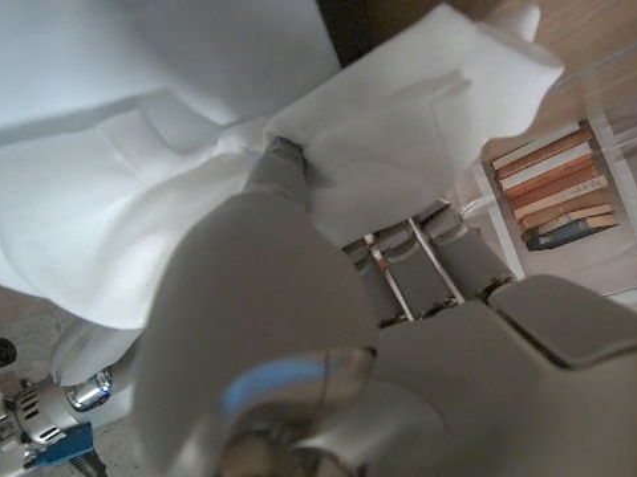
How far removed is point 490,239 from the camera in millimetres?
505

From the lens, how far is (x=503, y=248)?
49.2cm

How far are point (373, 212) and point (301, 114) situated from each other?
0.043 metres

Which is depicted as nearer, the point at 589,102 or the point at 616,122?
the point at 589,102

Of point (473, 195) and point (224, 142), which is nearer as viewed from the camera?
point (224, 142)

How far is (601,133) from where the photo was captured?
0.382 meters

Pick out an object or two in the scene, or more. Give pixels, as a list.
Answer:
- cloth (134, 159)

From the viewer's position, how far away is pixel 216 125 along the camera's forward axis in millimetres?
118

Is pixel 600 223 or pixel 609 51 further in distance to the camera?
pixel 600 223

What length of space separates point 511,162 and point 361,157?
18.66 inches

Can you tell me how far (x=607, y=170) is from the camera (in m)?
0.381

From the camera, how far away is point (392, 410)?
0.171 ft

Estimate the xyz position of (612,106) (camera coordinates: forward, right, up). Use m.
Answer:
(0.363, 0.401, 0.166)

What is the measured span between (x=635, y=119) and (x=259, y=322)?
1.837 ft

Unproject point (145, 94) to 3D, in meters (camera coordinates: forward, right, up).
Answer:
(0.105, -0.056, 0.043)

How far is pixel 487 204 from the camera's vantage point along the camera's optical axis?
0.500 m

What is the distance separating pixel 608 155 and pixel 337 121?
49.1 centimetres

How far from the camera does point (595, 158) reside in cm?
39.0
